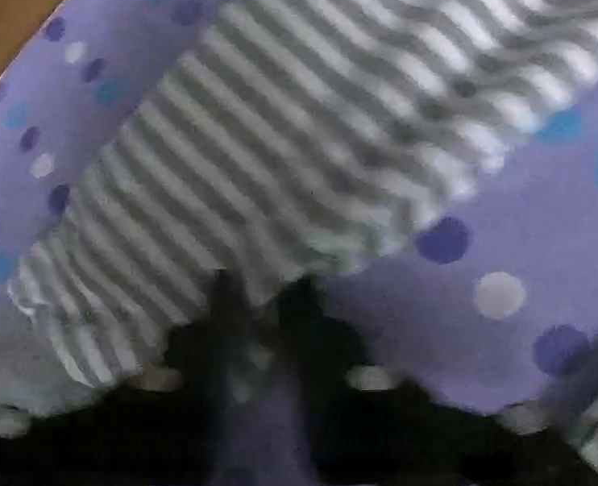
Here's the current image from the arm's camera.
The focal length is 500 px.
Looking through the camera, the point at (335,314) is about 12 cm away.
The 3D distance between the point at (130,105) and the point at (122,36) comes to 3 cm.
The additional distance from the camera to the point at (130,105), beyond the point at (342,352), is 7 cm.
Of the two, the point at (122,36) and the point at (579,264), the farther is the point at (122,36).
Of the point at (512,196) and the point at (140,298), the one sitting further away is the point at (140,298).
